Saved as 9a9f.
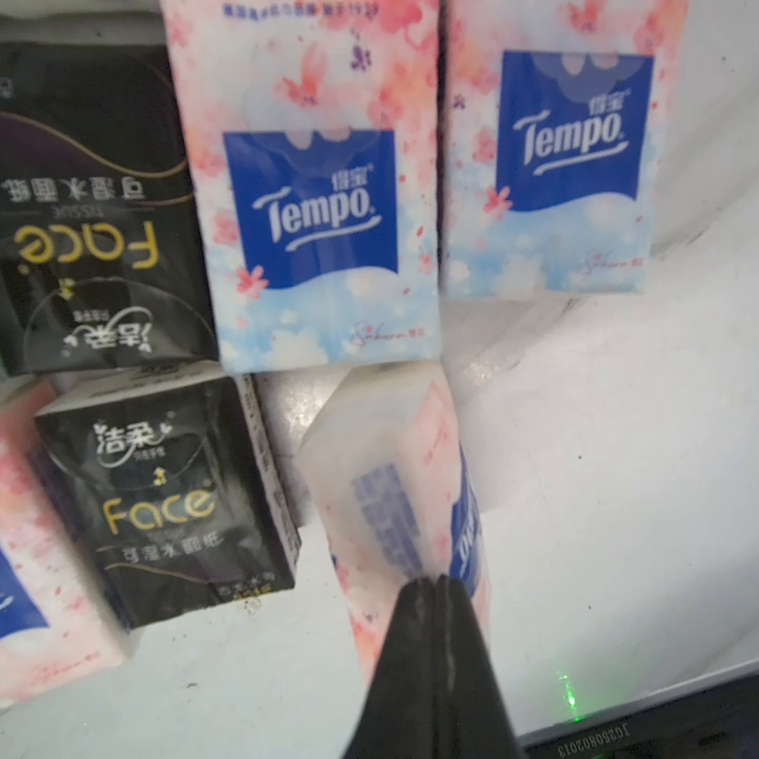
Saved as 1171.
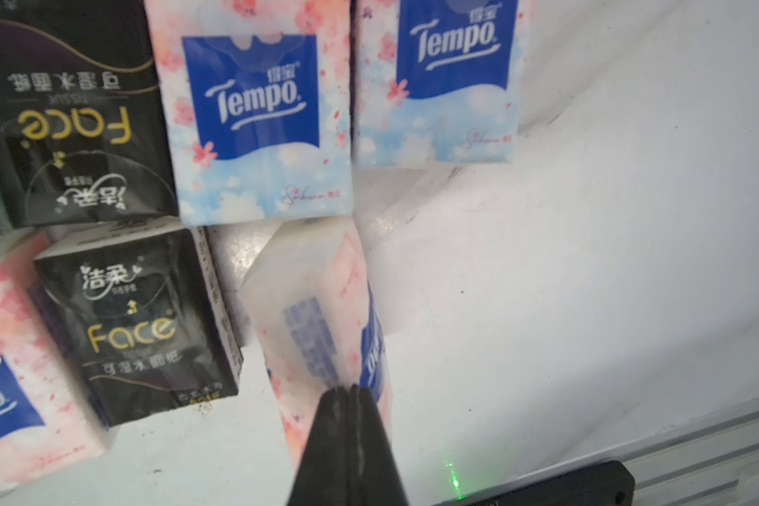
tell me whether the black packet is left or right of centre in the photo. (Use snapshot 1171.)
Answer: Left
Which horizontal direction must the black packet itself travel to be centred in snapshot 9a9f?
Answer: Right
